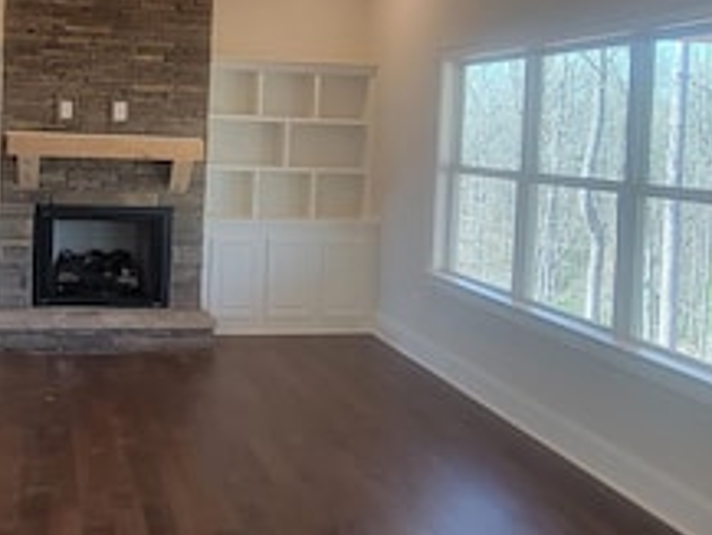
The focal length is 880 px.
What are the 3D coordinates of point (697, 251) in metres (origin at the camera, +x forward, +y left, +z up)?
(4.00, -1.37, 0.10)

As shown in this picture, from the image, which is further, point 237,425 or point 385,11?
point 385,11

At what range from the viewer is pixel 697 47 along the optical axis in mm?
3931

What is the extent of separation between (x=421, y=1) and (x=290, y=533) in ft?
12.9

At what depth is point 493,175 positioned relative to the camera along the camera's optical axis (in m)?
5.53

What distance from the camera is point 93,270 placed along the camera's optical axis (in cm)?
642

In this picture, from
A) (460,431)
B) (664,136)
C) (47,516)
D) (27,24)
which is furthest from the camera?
(27,24)

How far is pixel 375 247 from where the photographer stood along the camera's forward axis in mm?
7011

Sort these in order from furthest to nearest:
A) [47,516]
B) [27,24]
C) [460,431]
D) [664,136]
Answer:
[27,24] > [460,431] > [664,136] > [47,516]

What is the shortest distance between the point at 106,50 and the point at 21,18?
653 millimetres

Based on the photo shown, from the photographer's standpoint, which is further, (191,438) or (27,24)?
(27,24)

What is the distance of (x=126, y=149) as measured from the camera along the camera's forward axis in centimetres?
601

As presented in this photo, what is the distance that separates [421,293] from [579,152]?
1863 mm

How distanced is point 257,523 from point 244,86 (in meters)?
4.15

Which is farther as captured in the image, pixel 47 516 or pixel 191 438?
pixel 191 438

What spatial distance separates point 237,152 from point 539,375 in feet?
10.1

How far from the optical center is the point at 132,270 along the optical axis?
21.5 feet

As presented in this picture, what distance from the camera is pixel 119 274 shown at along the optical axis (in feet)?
21.4

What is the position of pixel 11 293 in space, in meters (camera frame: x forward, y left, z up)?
(6.07, 2.49, -0.20)

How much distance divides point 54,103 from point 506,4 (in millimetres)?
3168

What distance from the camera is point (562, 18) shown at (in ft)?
15.2

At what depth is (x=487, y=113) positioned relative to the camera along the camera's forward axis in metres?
5.65

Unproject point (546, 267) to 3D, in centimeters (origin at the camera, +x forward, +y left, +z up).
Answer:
(503, -97, 3)
